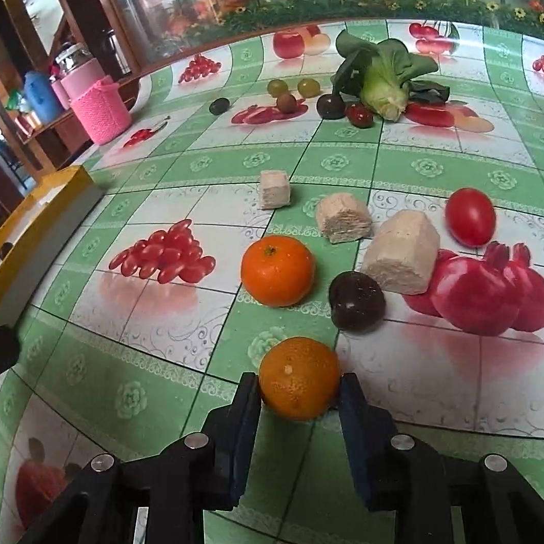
- To swap the places of the dark round fruit at (356, 297) and the tomato at (470, 211), which way in the image must the tomato at (470, 211) move, left or right?
= left
- A hand sweeping in sideways from the right side of the frame would come level with which one first, the dark round fruit at (356, 297) or the tomato at (470, 211)?
= the tomato
- With y pointing up, when moving the mouse from the tomato at (470, 211) to the dark round fruit at (356, 297), is the vertical offset positive or negative?
= negative
- Which of the tomato at (470, 211) or the dark round fruit at (356, 297) has the larger y coordinate if y increases upward in the image?
= the tomato
